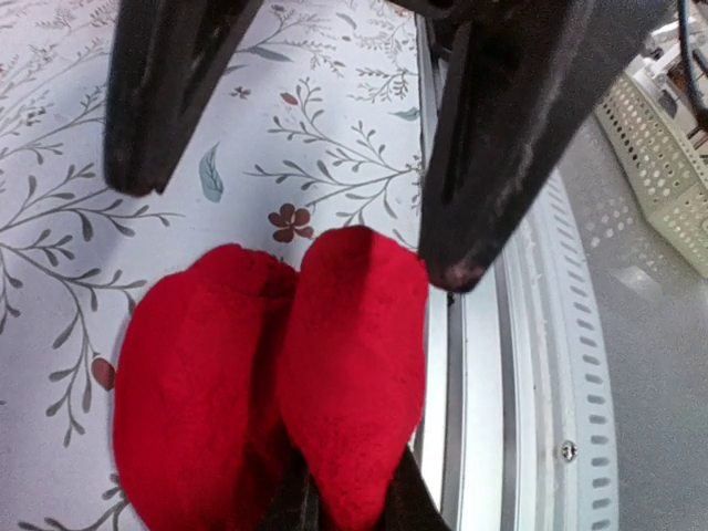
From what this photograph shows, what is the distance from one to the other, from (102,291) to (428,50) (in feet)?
1.013

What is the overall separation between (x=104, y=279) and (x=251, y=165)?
0.246 feet

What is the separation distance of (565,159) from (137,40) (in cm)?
33.7

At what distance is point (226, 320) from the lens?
0.106 meters

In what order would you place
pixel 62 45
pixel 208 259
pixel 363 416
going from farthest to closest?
pixel 62 45
pixel 208 259
pixel 363 416

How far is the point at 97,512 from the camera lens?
7.1 centimetres

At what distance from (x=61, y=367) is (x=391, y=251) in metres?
0.102

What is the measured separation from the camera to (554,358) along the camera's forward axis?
0.162 metres

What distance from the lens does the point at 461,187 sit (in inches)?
2.49

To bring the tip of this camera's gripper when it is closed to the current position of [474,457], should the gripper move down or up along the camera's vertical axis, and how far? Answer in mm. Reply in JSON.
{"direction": "down", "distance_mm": 22}

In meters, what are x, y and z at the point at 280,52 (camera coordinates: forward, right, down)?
(0.201, -0.042, -0.125)

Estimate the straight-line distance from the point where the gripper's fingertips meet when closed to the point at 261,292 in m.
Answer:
0.057

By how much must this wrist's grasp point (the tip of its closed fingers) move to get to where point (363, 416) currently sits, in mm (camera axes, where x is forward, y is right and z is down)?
(-20, 2, -19)

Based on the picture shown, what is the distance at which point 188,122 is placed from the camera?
0.063m

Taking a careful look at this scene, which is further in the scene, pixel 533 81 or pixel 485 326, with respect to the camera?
pixel 485 326

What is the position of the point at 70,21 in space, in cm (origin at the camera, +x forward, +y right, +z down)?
(15.2, -16.9, -14.4)

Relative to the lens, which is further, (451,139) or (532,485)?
(532,485)

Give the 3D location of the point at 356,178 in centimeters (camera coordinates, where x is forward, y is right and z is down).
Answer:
(16.9, 0.3, -3.7)

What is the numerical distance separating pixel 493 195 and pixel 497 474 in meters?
0.120

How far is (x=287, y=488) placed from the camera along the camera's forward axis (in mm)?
67

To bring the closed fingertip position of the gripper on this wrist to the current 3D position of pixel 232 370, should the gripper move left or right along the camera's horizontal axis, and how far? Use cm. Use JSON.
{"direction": "left", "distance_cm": 3.4}

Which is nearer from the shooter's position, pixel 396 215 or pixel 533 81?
pixel 533 81

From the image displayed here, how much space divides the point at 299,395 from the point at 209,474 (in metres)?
0.038

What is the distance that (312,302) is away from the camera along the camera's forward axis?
3.67 inches

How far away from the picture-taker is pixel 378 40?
261 mm

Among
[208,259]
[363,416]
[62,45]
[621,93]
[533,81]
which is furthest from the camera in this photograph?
[621,93]

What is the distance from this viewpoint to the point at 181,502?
7.9 cm
